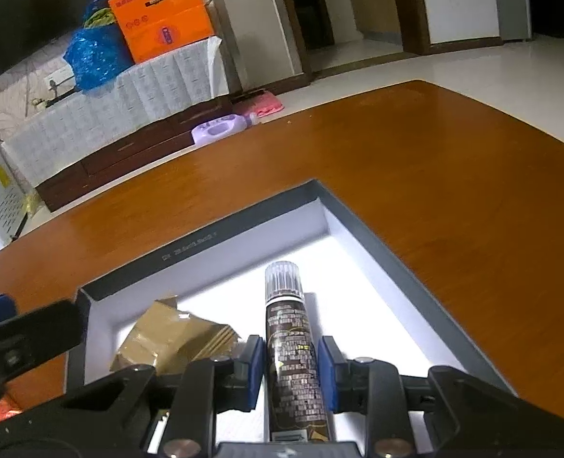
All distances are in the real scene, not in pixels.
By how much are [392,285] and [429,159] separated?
182mm

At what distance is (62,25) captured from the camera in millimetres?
1585

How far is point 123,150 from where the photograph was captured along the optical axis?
1767 millimetres

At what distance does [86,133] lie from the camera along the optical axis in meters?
1.64

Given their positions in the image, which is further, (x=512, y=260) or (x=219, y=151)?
(x=219, y=151)

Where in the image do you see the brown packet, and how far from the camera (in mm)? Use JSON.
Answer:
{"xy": [173, 341], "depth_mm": 166}

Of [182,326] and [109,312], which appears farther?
[109,312]

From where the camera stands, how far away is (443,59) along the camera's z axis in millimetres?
2236

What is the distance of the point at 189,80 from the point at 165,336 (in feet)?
5.72

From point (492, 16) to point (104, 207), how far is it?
3.33 m

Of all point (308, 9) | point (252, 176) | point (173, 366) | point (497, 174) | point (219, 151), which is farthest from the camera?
point (308, 9)

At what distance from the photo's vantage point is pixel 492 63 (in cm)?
204.5

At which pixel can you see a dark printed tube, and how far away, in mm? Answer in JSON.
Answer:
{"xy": [292, 337], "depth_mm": 129}

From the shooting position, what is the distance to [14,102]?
5.712 ft

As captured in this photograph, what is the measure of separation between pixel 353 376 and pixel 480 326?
117 millimetres

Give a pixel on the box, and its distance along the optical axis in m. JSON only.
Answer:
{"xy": [201, 241], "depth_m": 0.218}

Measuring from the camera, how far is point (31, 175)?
164.1 centimetres

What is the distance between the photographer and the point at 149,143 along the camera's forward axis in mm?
1794

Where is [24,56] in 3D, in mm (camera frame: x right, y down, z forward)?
(-1568, -1105, 1585)

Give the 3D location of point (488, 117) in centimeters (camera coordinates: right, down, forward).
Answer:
(22.9, -13.0, 34.2)
